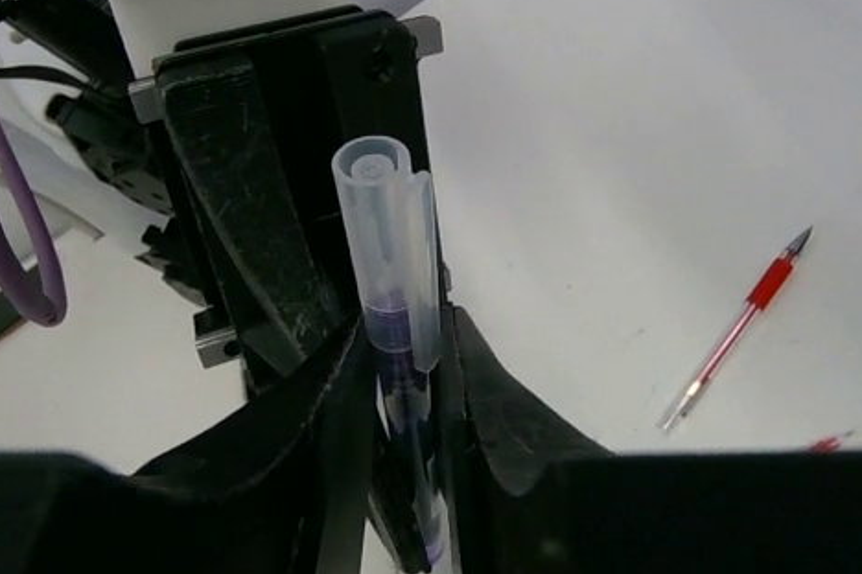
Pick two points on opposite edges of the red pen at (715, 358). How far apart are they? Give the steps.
Actual span ≈ 13.6 cm
Edge pixels: (663, 430), (811, 228)
Span in the image = sqrt((811 - 663)^2 + (430 - 228)^2) = 250 px
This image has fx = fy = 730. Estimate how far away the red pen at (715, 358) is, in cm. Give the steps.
Depth = focal length * actual span / span in the image = 730 * 13.6 / 250 = 39.7 cm
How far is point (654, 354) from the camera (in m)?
0.408
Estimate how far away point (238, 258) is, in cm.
16.4
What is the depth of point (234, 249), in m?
0.164
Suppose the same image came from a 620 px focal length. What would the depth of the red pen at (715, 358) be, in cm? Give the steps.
Depth = focal length * actual span / span in the image = 620 * 13.6 / 250 = 33.7 cm
